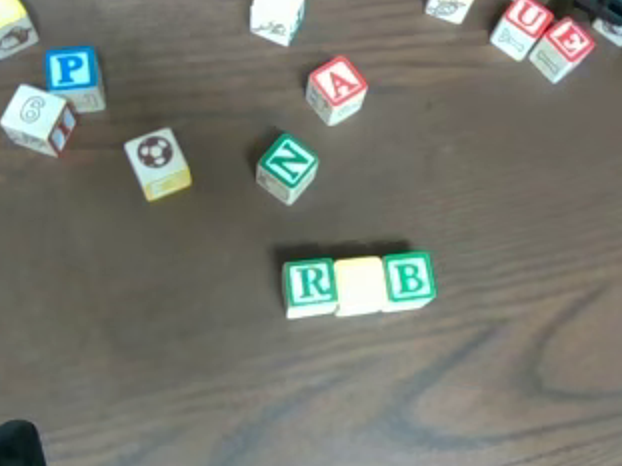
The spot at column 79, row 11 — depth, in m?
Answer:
Depth: 0.460 m.
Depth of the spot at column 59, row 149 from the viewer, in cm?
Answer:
Around 42.3 cm.
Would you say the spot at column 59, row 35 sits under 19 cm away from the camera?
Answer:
no
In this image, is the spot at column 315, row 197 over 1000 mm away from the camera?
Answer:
no
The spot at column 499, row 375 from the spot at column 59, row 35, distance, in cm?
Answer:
They're about 37.4 cm apart.
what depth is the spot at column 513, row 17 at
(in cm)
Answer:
It's roughly 46.4 cm from the lens.
